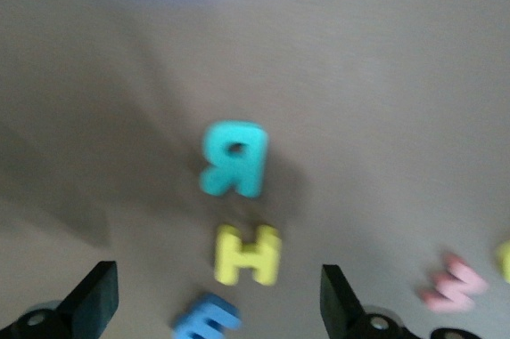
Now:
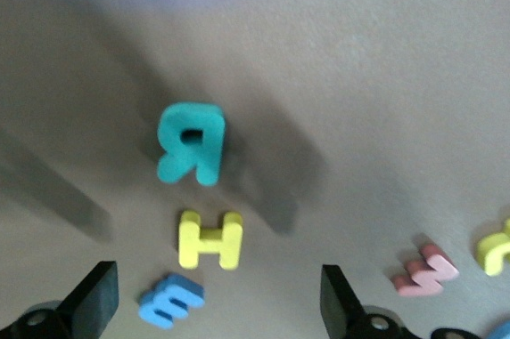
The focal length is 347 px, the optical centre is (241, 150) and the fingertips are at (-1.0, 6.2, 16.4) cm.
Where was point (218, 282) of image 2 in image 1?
[255, 301]
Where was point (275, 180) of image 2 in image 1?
[309, 193]
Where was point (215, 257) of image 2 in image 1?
[251, 272]
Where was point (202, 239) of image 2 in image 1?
[240, 252]
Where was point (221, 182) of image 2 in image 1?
[259, 197]
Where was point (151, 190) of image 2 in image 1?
[190, 206]
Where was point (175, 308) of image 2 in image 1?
[210, 330]
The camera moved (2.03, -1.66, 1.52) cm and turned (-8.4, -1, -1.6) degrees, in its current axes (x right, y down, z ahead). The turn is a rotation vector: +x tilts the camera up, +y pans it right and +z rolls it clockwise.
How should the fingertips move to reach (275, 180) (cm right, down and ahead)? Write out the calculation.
Same point in image 1: (309, 193)
Lens distortion: small
Without the rotation = (309, 193) rotated by (8.4, 1, 1.6) degrees = (314, 144)
Parallax in x = 314 - 275 = 39 px
Pixels from centre = 314 - 241 = 73 px
Depth = (focal length * move right - pixels from centre * move ahead) / parallax = (347 * 2.03 - 73 * 1.52) / 39 = (704.41 - 110.96) / 39 = 593.45 / 39 = 15.2 cm
Right of the camera = (x - centre x) * depth / focal length = (275 - 241) * 15.2 / 347 = 1.5 cm
Down from the camera = (y - centre y) * depth / focal length = (180 - 150) * 15.2 / 347 = 1.3 cm
Offset = (right, down, depth) - fingertips = (1.5, 1.3, 15.2) - (-1.0, 6.2, 16.4) = (2.5, -4.9, -1.2) cm
Between the fingers? no
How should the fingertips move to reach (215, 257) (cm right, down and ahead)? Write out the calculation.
Same point in image 1: (251, 272)
Lens distortion: small
Without the rotation = (251, 272) rotated by (8.4, 1, 1.6) degrees = (254, 218)
Parallax in x = 254 - 215 = 39 px
Pixels from centre = 254 - 241 = 13 px
Depth = (focal length * move right - pixels from centre * move ahead) / parallax = (347 * 2.03 - 13 * 1.52) / 39 = (704.41 - 19.76) / 39 = 684.65 / 39 = 17.6 cm
Right of the camera = (x - centre x) * depth / focal length = (215 - 241) * 17.6 / 347 = -1.3 cm
Down from the camera = (y - centre y) * depth / focal length = (257 - 150) * 17.6 / 347 = 5.4 cm
Offset = (right, down, depth) - fingertips = (-1.3, 5.4, 17.6) - (-1.0, 6.2, 16.4) = (-0.3, -0.8, 1.2) cm
Between the fingers? maybe
